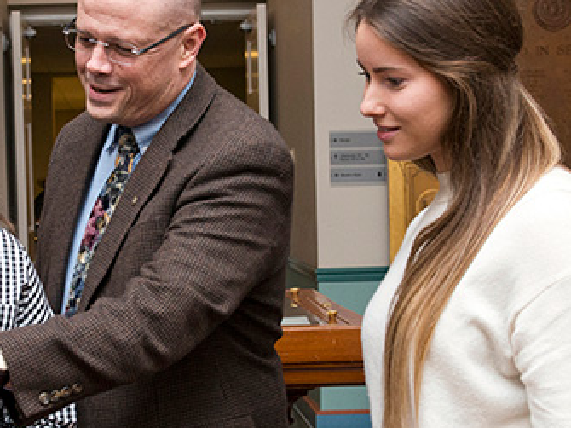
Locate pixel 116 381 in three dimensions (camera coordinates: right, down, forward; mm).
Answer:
(-251, 250, 1608)

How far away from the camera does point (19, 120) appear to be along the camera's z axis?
8519 millimetres

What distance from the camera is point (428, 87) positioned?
1.54 m

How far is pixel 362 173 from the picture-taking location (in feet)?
23.6

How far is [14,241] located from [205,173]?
0.35 metres

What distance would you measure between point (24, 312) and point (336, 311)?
9.23 feet

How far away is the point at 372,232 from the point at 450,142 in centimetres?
563

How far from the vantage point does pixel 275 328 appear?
2.02m

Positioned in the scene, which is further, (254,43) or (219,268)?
(254,43)

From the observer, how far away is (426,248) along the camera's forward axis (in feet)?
5.07

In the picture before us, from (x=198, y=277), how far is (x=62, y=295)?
445 mm

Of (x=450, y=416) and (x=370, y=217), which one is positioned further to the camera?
(x=370, y=217)

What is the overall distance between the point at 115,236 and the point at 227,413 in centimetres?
37

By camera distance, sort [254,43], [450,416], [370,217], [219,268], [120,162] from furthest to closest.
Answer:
[254,43] → [370,217] → [120,162] → [219,268] → [450,416]

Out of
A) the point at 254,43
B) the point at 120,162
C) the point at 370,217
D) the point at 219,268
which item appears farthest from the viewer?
the point at 254,43

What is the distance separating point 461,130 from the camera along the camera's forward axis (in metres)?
1.57

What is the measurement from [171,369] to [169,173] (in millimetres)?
346

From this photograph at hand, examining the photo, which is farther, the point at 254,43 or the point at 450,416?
the point at 254,43

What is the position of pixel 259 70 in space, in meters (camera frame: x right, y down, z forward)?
(-0.20, -1.10, 8.46)

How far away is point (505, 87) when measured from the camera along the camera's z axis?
156cm

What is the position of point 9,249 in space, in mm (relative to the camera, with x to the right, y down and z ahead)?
(-462, 60, 1793)

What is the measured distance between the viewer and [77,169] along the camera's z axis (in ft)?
7.17

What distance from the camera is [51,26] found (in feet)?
34.7
